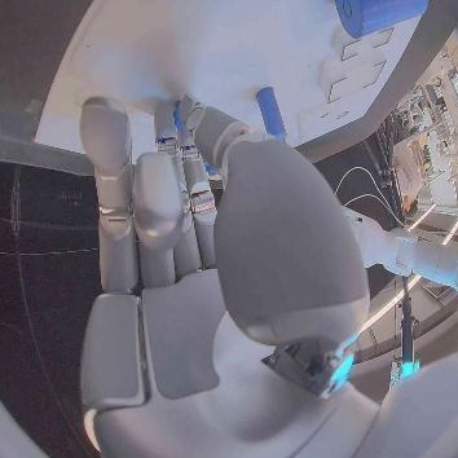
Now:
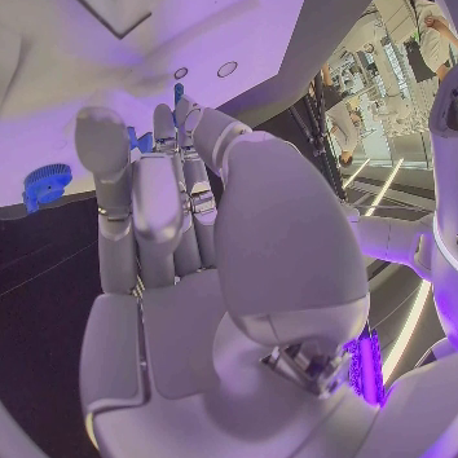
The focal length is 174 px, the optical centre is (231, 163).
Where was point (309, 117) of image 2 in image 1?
[379, 151]
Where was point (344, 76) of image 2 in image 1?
[413, 111]
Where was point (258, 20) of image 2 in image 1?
[362, 91]
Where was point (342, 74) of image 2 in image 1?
[410, 108]
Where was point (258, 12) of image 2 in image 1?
[364, 88]
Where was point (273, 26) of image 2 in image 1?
[368, 93]
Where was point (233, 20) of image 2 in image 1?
[353, 92]
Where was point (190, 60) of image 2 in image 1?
[330, 108]
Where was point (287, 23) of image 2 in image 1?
[375, 90]
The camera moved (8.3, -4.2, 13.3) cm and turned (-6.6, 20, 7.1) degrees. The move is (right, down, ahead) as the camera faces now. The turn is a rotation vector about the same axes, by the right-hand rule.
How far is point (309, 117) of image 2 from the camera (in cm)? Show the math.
Same point in image 1: (379, 151)
Lens distortion: too large to triangulate
Depth ≈ 67.6 cm
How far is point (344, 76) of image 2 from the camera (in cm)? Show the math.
Same point in image 1: (413, 111)
Lens distortion: too large to triangulate
Depth ≈ 303.0 cm
